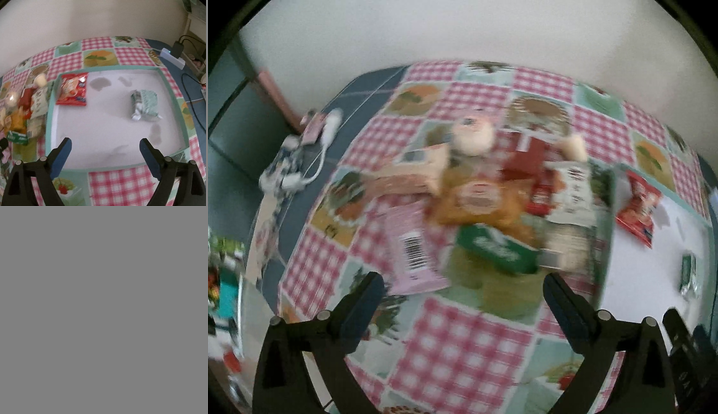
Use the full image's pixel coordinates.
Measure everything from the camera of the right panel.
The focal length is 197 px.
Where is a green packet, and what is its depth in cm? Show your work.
Pixel: (496, 249)
Edge pixels: (459, 230), (538, 269)
Span in pixels = √((538 − 459)² + (269 − 230)²) = 88 px
Actual span ≈ 8.0 cm
Depth = focal length × actual span ÷ span in pixels = 197 × 8.0 ÷ 88 = 17.9 cm
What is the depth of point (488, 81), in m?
0.317
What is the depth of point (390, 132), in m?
0.307
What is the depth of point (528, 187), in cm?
20.1
